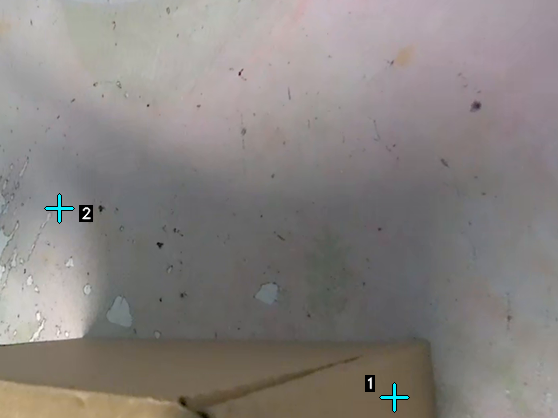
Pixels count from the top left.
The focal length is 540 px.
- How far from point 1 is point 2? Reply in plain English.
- I'd say 241 mm.
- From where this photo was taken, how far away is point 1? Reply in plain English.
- I'd estimate 192 mm.
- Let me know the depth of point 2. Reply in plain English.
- Roughly 340 mm from the viewpoint.
